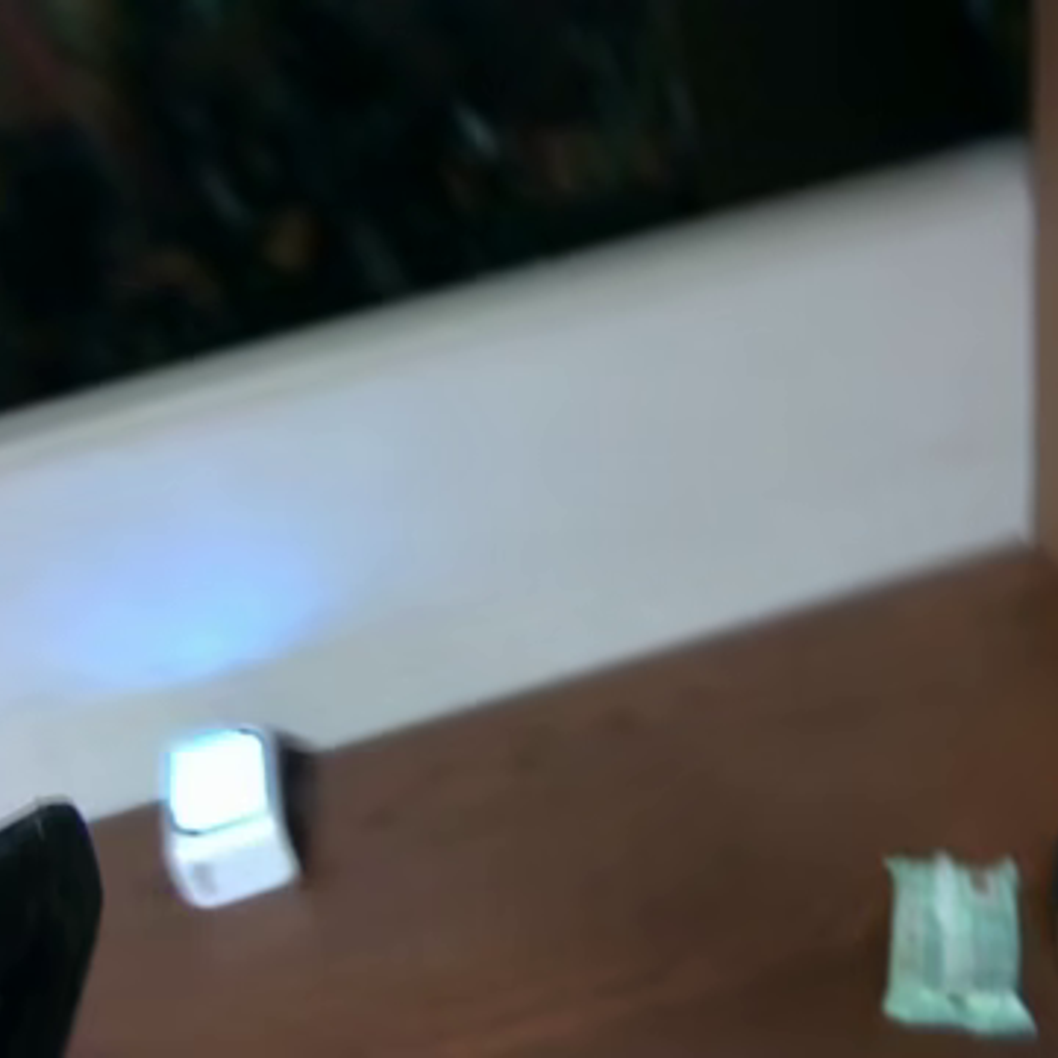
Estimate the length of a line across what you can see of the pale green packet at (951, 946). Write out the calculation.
True size: about 7.9 cm
Edges: (891, 946), (1018, 946)
Size in the image = 1018 - 891 = 127 px
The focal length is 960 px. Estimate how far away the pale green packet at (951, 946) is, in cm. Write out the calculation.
Distance = focal length * true size / size in the image = 960 * 7.9 / 127 = 59.7 cm
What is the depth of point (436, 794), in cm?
87.7
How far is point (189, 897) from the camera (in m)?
0.83
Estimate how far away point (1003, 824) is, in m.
0.72
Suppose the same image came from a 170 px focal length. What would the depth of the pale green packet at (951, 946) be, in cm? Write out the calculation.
Distance = focal length * true size / size in the image = 170 * 7.9 / 127 = 10.6 cm
